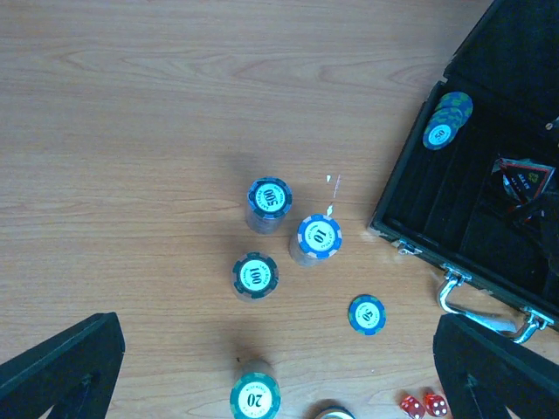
[INFO] the point at (61, 391) depth value: 70mm
[INFO] the point at (62, 236) depth value: 347mm
[INFO] the point at (196, 306) depth value: 342mm
[INFO] the point at (103, 133) depth value: 380mm
